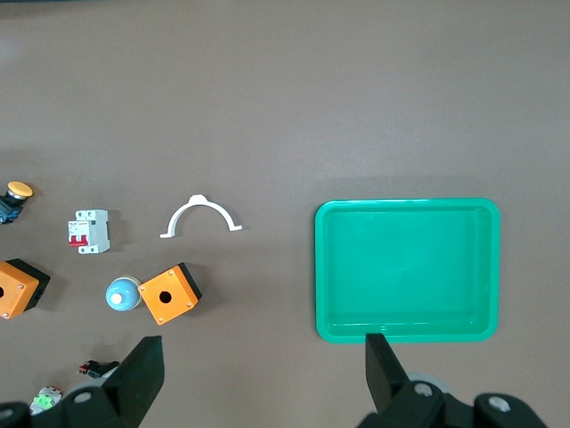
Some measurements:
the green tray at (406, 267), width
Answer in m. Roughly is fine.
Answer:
0.33 metres
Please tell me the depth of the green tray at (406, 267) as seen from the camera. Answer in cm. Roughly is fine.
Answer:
64 centimetres
